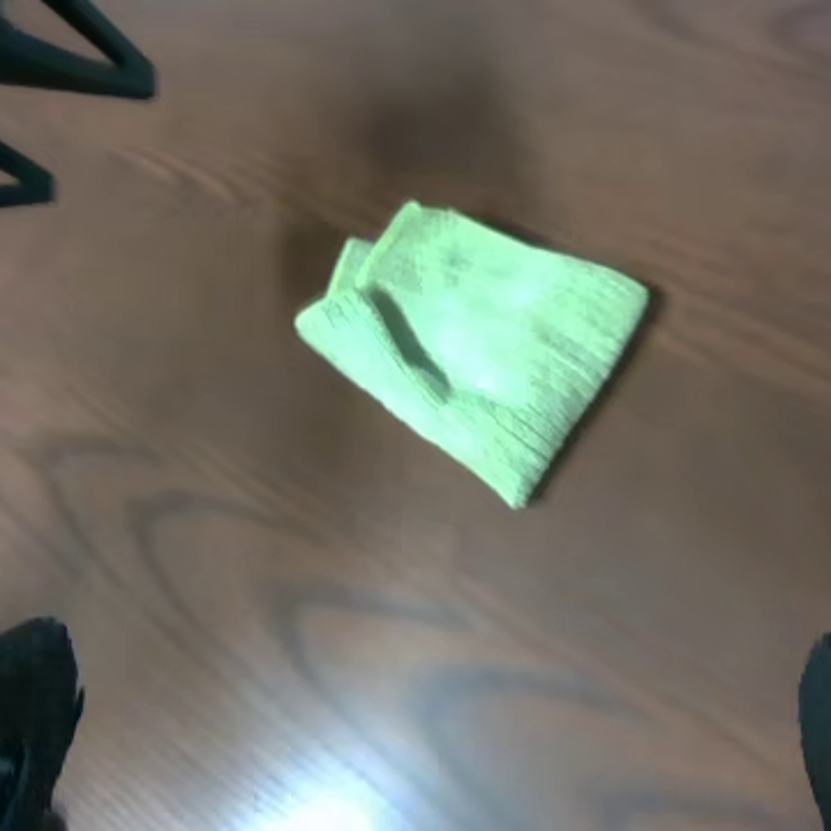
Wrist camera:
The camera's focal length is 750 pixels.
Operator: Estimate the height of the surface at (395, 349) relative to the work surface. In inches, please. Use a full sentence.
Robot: The surface at (395, 349) is 2.4 inches above the work surface.
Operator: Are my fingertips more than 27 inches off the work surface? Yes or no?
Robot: no
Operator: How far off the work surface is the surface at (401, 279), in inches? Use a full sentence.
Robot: Relative to the work surface, the height of the surface at (401, 279) is 2.0 inches.
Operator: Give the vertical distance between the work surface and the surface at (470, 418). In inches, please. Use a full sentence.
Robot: Relative to the work surface, the height of the surface at (470, 418) is 1.8 inches.
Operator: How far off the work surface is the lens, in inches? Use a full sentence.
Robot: The lens's height over the work surface is 15.3 inches.
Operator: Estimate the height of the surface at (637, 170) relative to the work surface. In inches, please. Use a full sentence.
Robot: The surface at (637, 170) is 0.0 inches above the work surface.
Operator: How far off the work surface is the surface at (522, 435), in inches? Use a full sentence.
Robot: Measured up from the work surface, the surface at (522, 435) is at 1.5 inches.
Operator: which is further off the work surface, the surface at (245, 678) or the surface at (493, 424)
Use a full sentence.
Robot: Of the surface at (245, 678) and the surface at (493, 424), the surface at (493, 424) is higher.
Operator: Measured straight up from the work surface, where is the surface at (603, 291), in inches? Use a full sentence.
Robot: Measured up from the work surface, the surface at (603, 291) is at 1.4 inches.
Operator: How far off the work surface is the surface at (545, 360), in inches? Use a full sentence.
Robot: The surface at (545, 360) is 1.5 inches above the work surface.
